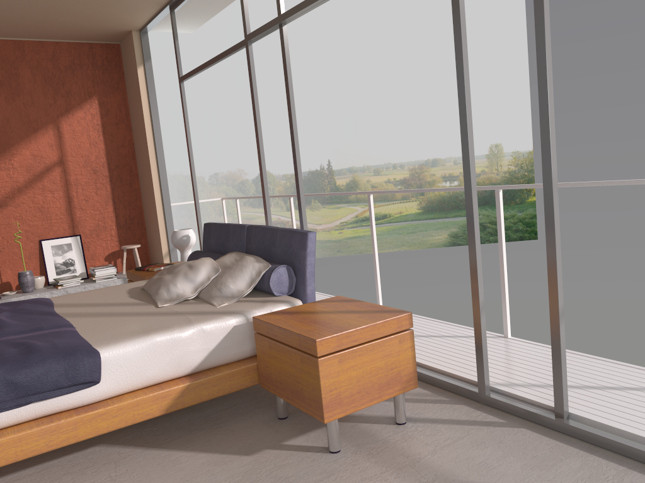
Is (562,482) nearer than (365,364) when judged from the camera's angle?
Yes

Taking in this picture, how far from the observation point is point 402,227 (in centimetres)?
2341

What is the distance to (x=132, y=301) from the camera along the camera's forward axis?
12.0 feet

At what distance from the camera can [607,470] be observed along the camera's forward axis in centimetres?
222

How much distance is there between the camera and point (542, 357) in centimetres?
329

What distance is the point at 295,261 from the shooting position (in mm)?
3435

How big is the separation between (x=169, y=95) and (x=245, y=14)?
20639 millimetres

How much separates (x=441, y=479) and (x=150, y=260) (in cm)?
586

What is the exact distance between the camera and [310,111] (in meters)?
23.2

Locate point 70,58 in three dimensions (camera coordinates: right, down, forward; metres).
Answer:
(-3.05, -2.22, 6.75)

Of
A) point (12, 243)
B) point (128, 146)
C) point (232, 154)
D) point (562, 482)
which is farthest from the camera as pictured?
point (232, 154)

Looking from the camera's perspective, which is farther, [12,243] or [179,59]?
[12,243]

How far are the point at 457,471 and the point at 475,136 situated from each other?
21.7 metres

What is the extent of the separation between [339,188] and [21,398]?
2132cm

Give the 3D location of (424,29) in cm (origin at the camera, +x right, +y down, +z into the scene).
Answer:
(405, -845, 2226)

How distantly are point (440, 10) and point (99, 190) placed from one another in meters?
18.9

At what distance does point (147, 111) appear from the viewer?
22.0 ft

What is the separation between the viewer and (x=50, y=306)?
12.3 ft

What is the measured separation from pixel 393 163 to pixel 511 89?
542 centimetres

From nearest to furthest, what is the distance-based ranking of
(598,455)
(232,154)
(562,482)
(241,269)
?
(562,482), (598,455), (241,269), (232,154)

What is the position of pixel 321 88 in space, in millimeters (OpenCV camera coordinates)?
(-39, -6289, 23000)

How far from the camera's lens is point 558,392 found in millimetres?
2559

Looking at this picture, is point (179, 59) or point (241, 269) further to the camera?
point (179, 59)
